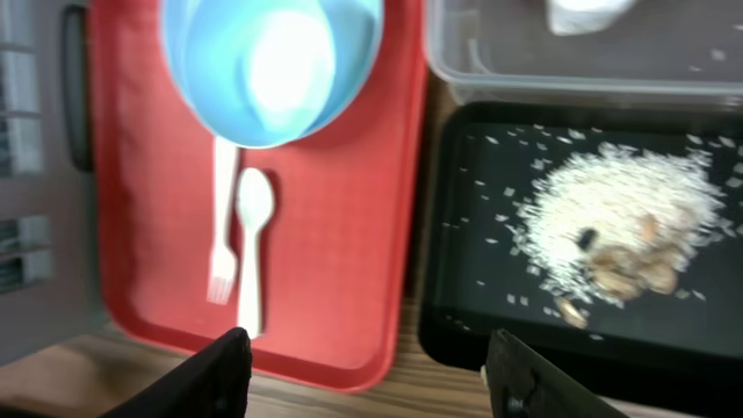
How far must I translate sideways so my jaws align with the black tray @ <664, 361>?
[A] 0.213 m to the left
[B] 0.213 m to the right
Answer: [B] 0.213 m to the right
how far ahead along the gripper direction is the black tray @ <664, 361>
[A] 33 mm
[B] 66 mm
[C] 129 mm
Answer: [C] 129 mm
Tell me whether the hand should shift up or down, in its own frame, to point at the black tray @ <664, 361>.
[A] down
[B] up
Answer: [A] down
